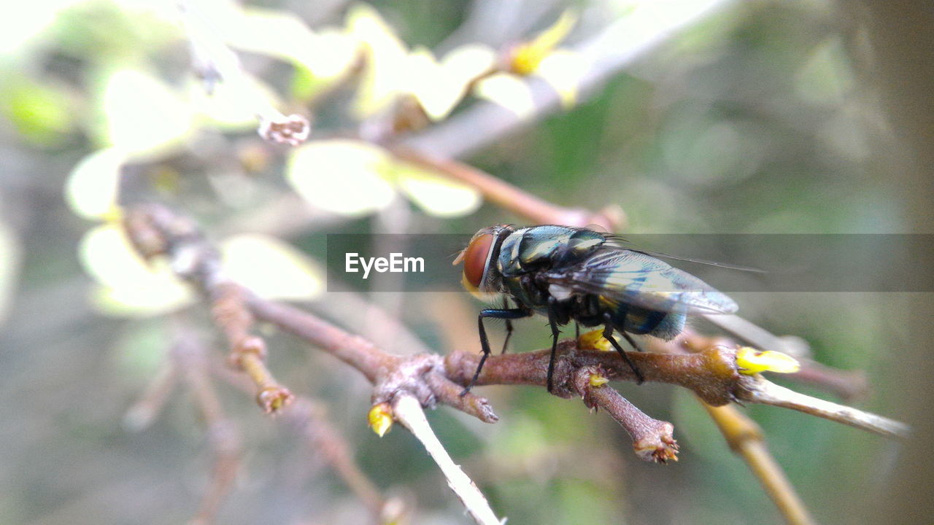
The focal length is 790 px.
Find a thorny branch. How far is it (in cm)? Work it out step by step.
Position in the image: (461, 367)
Edge pixels: (136, 244), (899, 434)
Span in pixels = √((899 - 136)² + (434 - 244)²) = 786 px
Real span ≈ 2.2 cm
Distance = focal length · real span / span in pixels = 790 · 2.2 / 786 = 2.2 cm
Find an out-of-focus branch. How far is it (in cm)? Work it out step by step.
Position in the image: (516, 195)
Edge pixels: (392, 150), (622, 227)
Span in pixels = √((622 - 392)² + (227 - 150)²) = 243 px
Real span ≈ 1.1 cm
Distance = focal length · real span / span in pixels = 790 · 1.1 / 243 = 3.6 cm
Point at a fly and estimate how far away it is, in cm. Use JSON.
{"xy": [580, 286], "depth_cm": 2.7}
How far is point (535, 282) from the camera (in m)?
0.03
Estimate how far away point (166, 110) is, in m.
0.04
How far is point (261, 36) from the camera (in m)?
0.03
